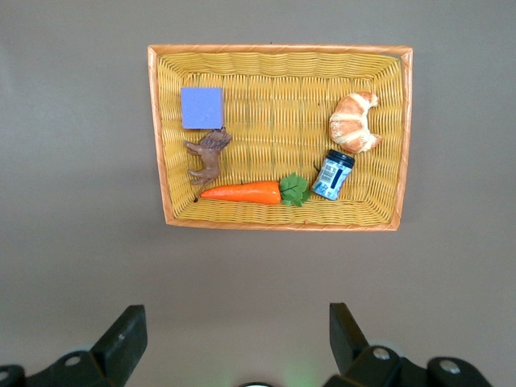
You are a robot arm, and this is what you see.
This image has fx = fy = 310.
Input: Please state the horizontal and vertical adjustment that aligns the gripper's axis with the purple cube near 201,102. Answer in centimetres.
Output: left: 7.3 centimetres and up: 16.1 centimetres
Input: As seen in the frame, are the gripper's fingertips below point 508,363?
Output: no
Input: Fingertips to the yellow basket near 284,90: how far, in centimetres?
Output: 43.1 centimetres
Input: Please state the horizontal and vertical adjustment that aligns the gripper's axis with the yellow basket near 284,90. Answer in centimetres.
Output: right: 5.5 centimetres and up: 19.1 centimetres
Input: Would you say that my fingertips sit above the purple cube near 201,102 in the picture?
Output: no
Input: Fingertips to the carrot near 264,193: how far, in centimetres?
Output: 37.7 centimetres
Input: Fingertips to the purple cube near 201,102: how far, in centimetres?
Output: 37.0 centimetres
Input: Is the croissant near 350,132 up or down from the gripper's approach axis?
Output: up
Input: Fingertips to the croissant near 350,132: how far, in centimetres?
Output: 39.7 centimetres
